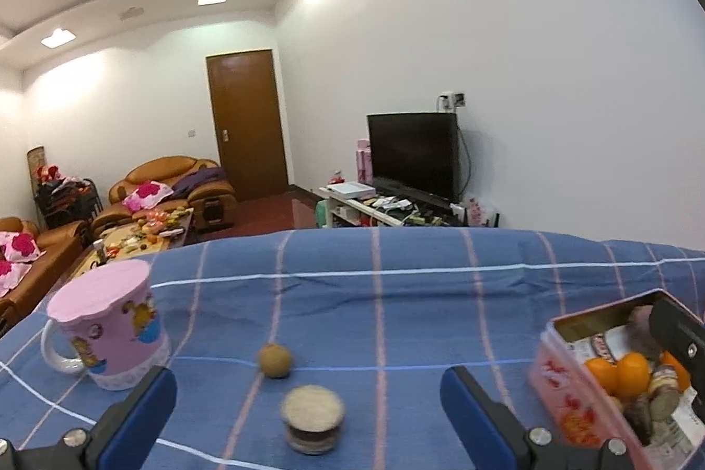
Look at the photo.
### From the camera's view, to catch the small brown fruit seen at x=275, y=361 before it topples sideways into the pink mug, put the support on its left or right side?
left

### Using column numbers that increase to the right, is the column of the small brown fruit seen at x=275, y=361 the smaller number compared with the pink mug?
no

